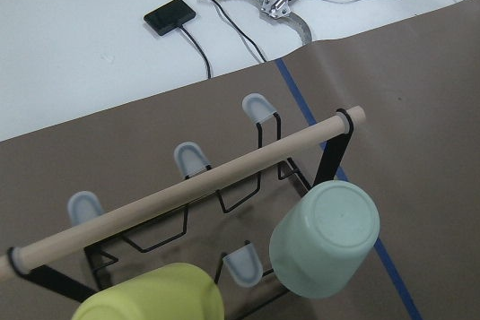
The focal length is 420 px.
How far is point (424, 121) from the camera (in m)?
0.517
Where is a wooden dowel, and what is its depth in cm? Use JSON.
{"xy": [187, 187], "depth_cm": 26.5}
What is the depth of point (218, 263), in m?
0.422
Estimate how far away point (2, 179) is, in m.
0.446
